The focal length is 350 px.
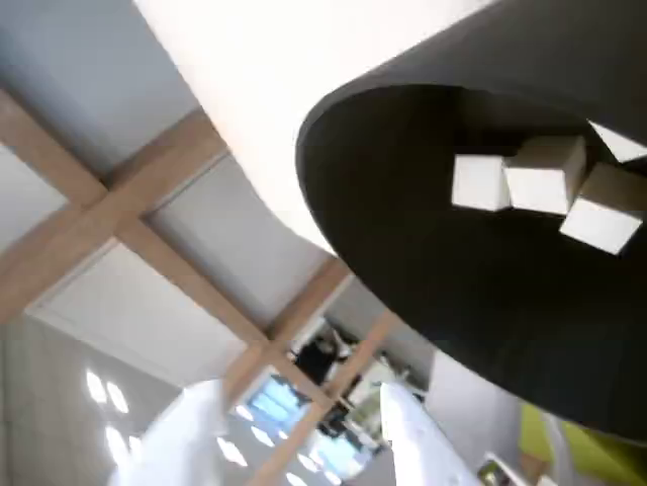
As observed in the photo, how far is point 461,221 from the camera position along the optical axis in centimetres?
15.6

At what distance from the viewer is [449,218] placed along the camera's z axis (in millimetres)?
156
